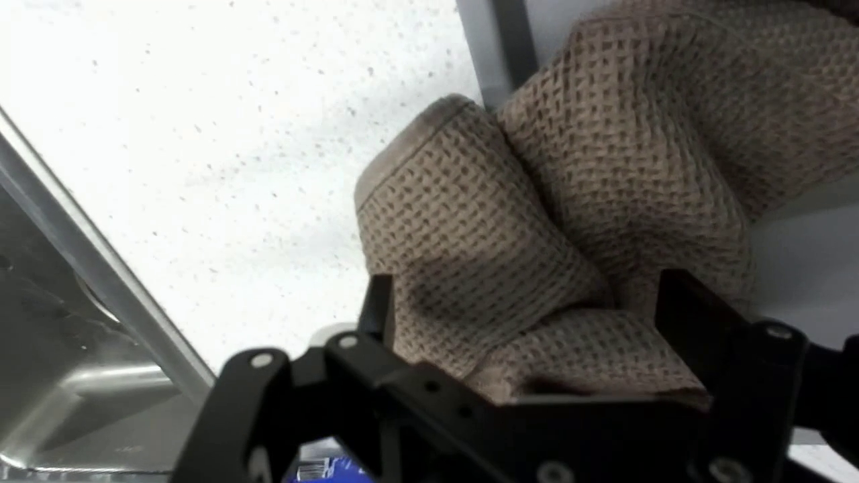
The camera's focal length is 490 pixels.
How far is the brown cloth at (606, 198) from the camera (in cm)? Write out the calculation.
Actual size ≈ 15.6 cm
Edges: (357, 213), (810, 186)
Size in pixels = sqrt((810 - 357)^2 + (213 - 186)^2) = 454 px
Distance from the camera = focal length * actual size / size in pixels = 490 * 15.6 / 454 = 16.8 cm
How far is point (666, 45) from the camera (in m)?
0.140
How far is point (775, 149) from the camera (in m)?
0.161
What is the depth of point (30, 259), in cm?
53.6
